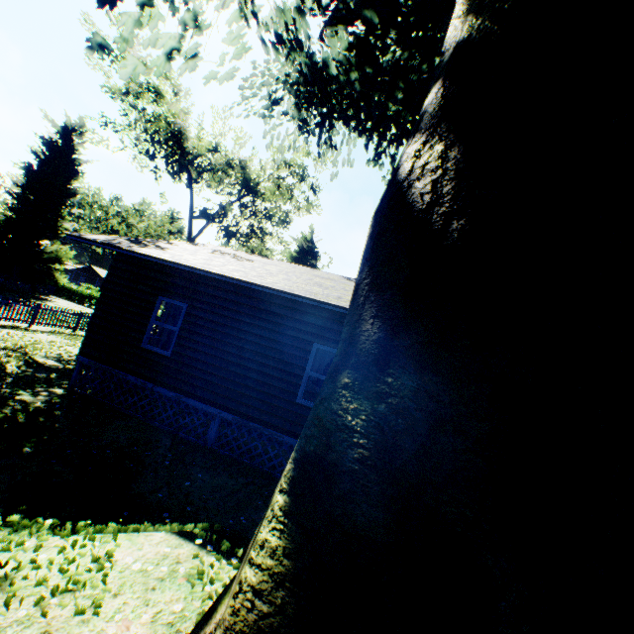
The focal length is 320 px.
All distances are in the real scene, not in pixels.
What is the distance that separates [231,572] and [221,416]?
4948 millimetres

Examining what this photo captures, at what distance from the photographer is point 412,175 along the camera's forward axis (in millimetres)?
1735

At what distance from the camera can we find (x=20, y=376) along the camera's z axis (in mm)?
9555

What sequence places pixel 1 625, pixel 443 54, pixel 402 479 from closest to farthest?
pixel 402 479 → pixel 443 54 → pixel 1 625

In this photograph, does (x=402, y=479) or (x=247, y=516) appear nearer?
(x=402, y=479)

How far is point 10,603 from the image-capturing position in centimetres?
276

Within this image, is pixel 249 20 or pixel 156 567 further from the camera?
pixel 249 20

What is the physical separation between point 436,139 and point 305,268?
12.0 m

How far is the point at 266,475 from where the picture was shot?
26.2ft

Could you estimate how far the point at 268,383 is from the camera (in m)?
8.42

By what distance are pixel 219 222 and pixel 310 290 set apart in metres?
19.1

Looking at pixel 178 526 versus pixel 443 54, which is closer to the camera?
pixel 443 54

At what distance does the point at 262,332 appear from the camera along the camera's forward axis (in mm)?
8703

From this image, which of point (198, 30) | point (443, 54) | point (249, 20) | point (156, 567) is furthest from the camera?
point (249, 20)

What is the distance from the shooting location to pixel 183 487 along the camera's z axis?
632cm

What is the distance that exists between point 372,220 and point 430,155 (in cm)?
48

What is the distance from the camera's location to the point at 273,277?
8.98 metres

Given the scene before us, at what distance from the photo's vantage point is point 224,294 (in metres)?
9.12

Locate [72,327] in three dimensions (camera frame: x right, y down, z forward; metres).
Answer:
(-14.83, 0.63, 19.25)

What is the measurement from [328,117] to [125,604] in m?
11.9

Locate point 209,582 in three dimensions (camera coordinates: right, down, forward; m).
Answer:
(-1.24, 3.08, 3.67)

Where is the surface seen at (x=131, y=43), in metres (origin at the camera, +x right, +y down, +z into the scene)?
(-3.89, -5.73, 6.64)

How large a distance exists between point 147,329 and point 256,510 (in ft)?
19.9
